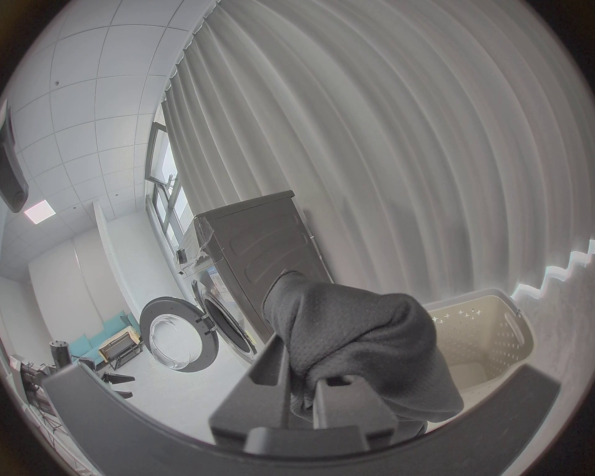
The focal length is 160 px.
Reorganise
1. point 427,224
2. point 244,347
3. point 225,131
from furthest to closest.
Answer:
point 225,131, point 244,347, point 427,224

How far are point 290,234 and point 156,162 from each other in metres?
3.596

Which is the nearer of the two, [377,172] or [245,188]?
[377,172]

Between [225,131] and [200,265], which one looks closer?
[200,265]

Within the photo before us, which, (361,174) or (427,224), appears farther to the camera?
(361,174)

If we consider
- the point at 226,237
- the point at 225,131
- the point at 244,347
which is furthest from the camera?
the point at 225,131

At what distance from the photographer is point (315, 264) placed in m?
0.623

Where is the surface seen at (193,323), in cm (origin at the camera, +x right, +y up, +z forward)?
(-51.2, -42.3, 65.7)

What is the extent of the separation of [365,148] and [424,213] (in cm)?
35.4

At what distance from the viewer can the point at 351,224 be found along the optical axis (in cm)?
71.1

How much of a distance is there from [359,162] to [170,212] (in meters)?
3.491

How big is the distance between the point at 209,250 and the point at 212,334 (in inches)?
23.56

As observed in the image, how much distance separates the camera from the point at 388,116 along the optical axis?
46.3 centimetres

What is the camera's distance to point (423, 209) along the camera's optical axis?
1.694 ft

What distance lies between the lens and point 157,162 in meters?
2.344

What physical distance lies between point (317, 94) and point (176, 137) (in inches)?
62.34

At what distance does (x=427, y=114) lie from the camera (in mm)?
377

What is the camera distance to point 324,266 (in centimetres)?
66.9

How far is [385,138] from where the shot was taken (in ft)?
1.611

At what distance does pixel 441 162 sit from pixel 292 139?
0.654m

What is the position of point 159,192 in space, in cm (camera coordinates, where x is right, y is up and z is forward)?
(-282.9, 93.8, 264.2)

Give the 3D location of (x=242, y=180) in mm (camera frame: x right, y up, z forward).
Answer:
(-346, 363, 967)

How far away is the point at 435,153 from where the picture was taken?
0.434 metres
